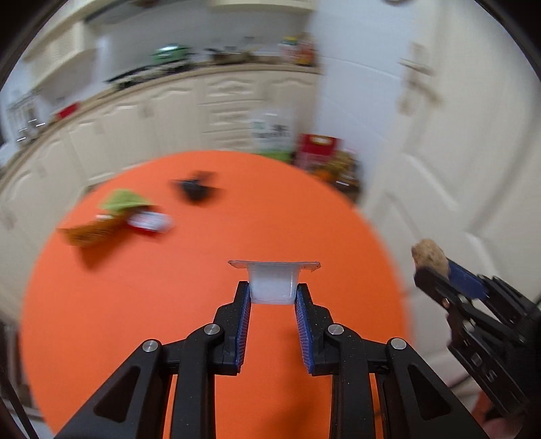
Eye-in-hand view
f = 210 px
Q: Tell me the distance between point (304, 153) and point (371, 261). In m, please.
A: 1.085 meters
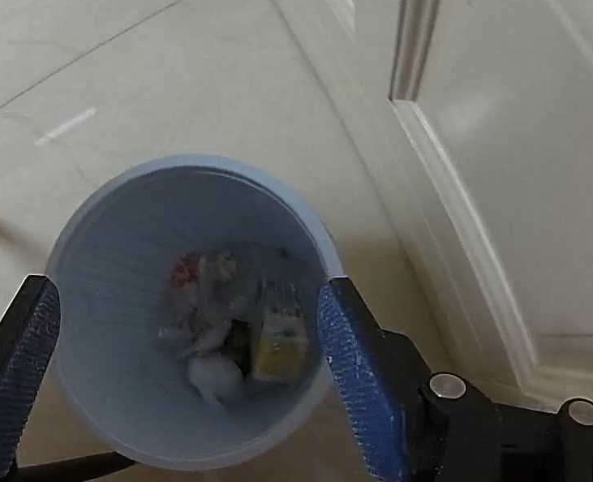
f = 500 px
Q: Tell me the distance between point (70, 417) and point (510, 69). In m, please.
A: 0.659 meters
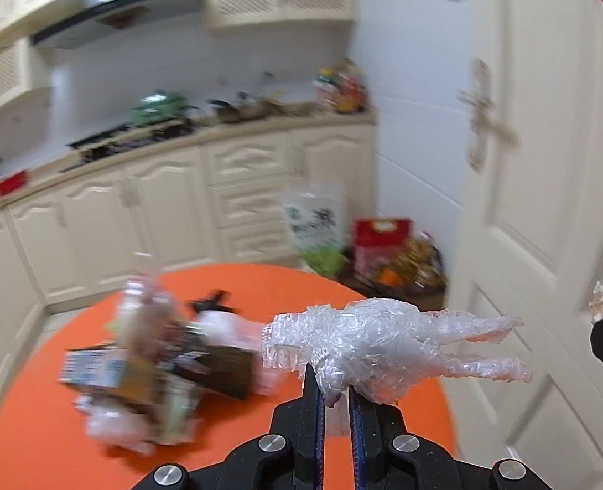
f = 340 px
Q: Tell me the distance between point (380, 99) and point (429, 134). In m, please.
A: 0.477 meters
